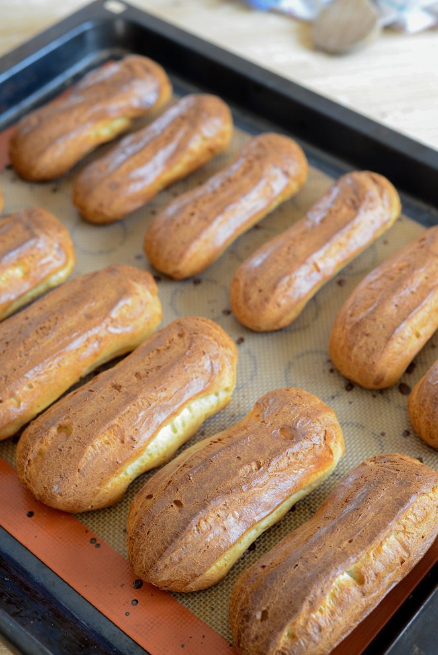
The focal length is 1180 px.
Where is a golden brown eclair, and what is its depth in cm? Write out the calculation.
Location: (128, 417)
Opposite edges: (30, 490), (231, 340)
Apparent size = √((231 − 30)² + (490 − 340)²) = 251 px
Actual size ≈ 11.3 cm
Depth = focal length × actual size ÷ apparent size = 1180 × 11.3 ÷ 251 = 53.1 cm
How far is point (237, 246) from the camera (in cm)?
63.2
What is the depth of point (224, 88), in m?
0.698
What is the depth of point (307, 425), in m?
0.522
